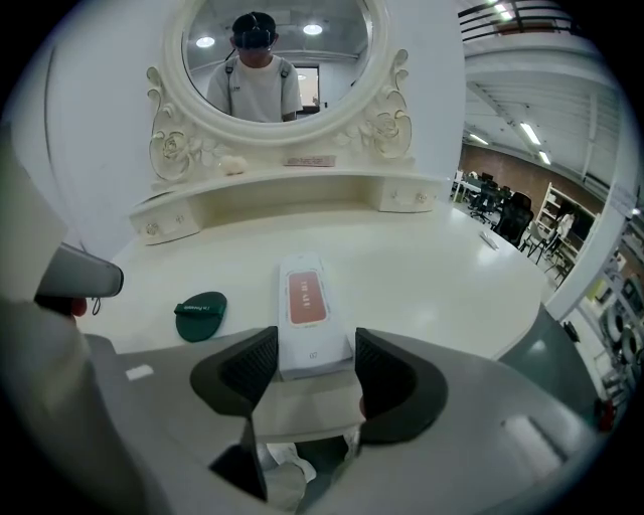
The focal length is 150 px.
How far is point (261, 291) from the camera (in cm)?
14.8
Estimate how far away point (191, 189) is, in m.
0.20
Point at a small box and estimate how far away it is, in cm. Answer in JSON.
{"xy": [314, 342], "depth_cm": 9.6}
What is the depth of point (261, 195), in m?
0.34
